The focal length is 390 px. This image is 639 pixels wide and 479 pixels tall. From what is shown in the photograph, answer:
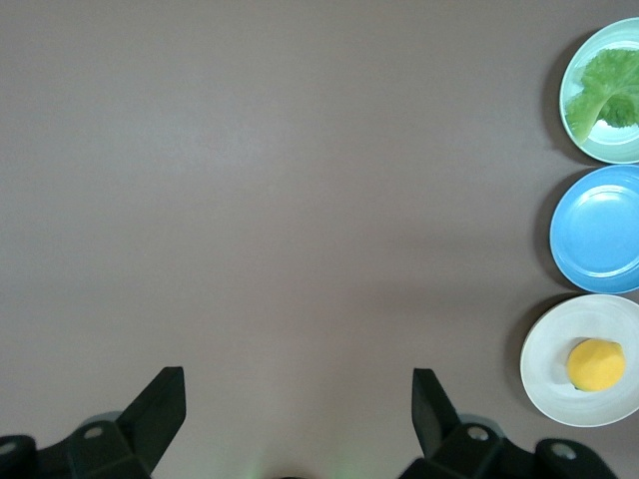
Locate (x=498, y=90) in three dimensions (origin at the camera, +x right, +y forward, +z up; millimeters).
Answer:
(264, 576, 230)

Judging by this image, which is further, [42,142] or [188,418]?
[188,418]

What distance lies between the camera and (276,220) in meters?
0.614

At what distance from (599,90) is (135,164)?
0.702 m

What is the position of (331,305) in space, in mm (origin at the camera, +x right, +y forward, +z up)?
(15, 635, -102)

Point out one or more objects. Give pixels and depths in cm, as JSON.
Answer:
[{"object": "beige plate", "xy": [548, 372], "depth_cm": 63.6}, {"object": "green plate", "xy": [599, 152], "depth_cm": 57.1}, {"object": "lettuce", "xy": [608, 89], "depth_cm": 55.1}, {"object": "lemon", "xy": [596, 364], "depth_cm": 58.7}]

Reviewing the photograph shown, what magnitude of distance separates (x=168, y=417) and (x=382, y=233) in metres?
0.508

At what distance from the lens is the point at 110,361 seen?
0.659 meters

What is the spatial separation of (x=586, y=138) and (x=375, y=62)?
33.2 cm

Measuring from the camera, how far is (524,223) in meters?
0.607

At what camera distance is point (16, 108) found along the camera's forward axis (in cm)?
59.5

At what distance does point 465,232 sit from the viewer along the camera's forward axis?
2.004ft

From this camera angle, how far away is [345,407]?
663 mm

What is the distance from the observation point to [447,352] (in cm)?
64.4

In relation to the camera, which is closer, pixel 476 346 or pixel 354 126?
pixel 354 126

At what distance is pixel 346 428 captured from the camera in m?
0.669

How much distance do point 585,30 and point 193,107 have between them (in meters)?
0.591

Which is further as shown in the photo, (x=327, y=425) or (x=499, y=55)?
(x=327, y=425)
